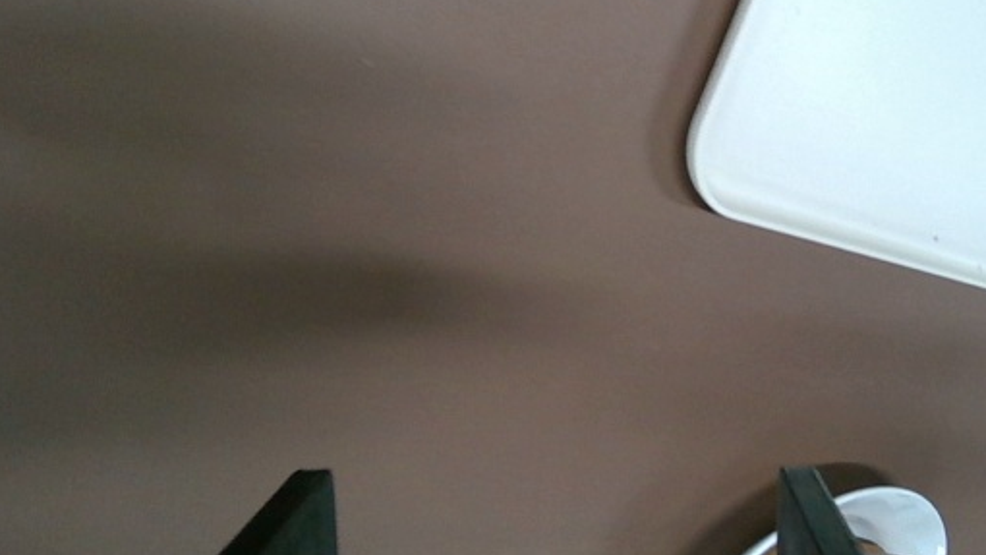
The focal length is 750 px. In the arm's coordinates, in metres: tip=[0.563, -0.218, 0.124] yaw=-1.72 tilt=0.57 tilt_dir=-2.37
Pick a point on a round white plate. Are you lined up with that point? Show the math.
Round white plate: pixel (894, 519)
Going straight down, the gripper lands at: (417, 250)
Gap right in the image ≈ 0.240 m
Gap up in the image ≈ -0.220 m
Image right, in the arm's axes = (cos(yaw), sin(yaw)) = (cos(-1.72), sin(-1.72)) = (-0.149, -0.989)
Image up, in the arm's axes = (-sin(yaw), cos(yaw)) = (0.989, -0.149)
Move = gap right × image right + gap up × image up = 0.240 × (-0.149, -0.989) + (-0.220) × (0.989, -0.149) = (-0.253, -0.205) m
New position = tip + move = (0.563, -0.218) + (-0.253, -0.205) = (0.310, -0.423) m
Length of the move = √((-0.253)² + (-0.205)²) = 0.326 m
Lined up (within 0.02 m)? 0.326 ≥ 0.02, so no
